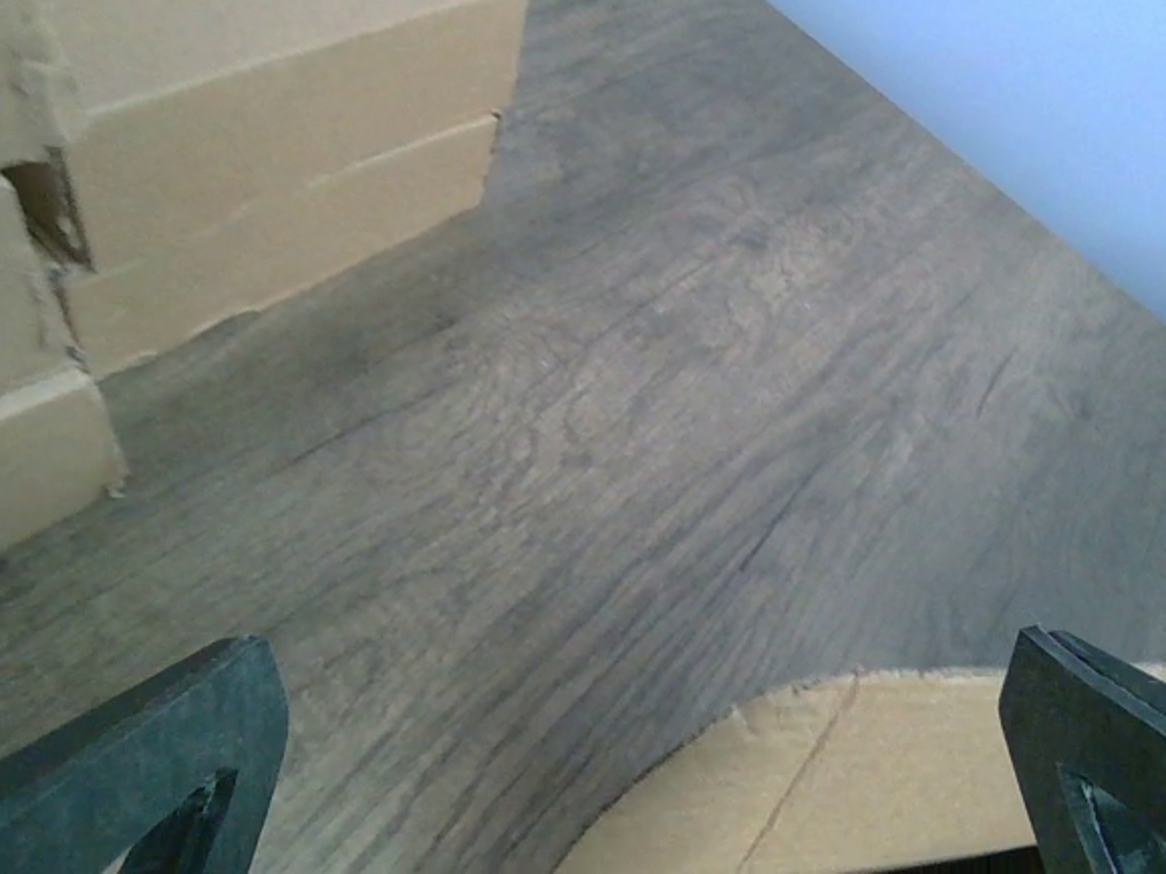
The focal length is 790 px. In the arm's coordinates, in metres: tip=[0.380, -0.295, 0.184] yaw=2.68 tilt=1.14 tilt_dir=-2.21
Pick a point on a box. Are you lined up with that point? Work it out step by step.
Box: pixel (274, 59)
Going straight down, the gripper lands at: (422, 873)
Error right in the picture ≈ -0.092 m
Error up in the picture ≈ 0.188 m
Picture right, in the arm's axes = (cos(yaw), sin(yaw)) = (cos(2.68), sin(2.68)) = (-0.895, 0.445)
Picture up, in the arm's axes = (-sin(yaw), cos(yaw)) = (-0.445, -0.895)
Move = error right * picture right + error up * picture up = -0.092 * (-0.895, 0.445) + 0.188 * (-0.445, -0.895) = (-0.001, -0.209) m
Goal = tip + move = (0.380, -0.295) + (-0.001, -0.209) = (0.379, -0.504) m
Length of the move = sqrt((-0.001)^2 + (-0.209)^2) = 0.209 m
Lined up (within 0.02 m)? 0.209 >= 0.02, so no
